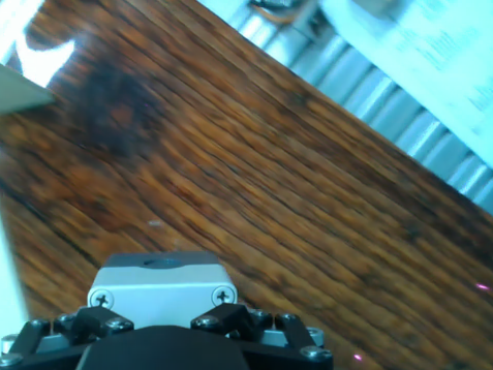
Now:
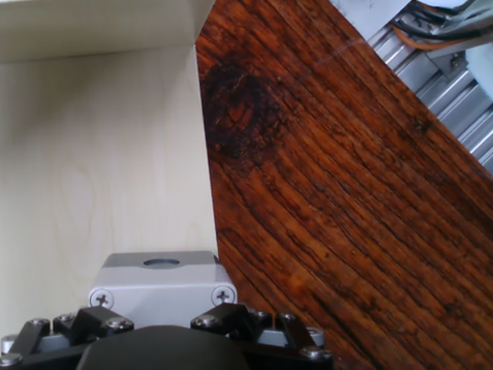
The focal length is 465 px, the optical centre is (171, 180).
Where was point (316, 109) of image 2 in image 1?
[193, 97]
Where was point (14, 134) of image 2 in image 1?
out of view
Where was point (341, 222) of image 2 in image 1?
[236, 204]
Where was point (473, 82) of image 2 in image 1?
[348, 45]
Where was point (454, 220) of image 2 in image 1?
[353, 187]
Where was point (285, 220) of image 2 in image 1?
[182, 209]
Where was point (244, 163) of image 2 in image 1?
[133, 159]
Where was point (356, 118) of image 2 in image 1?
[233, 100]
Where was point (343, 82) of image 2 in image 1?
[215, 67]
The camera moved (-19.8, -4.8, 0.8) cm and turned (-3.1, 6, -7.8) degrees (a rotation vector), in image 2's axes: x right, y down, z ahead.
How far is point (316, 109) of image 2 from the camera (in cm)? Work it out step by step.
Same point in image 1: (193, 97)
Lens distortion: small
Corrected for the turn = (193, 97) rotated by (3.1, -6, 7.8) degrees = (157, 71)
Disparity in x = 157 − 316 = -159 px
Pixels from centre = 157 − 171 = -14 px
Depth = (focal length × move right − pixels from centre × move ahead) ÷ disparity = (465 × (-19.8) − (-14) × 0.8) ÷ (-159) = (-9207 − (-11.2)) ÷ (-159) = -9195.8 ÷ (-159) = 57.8 cm
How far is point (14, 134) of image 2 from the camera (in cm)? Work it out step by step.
Same point in image 1: out of view, so can't triangulate
Estimated depth ≈ 30.5 cm
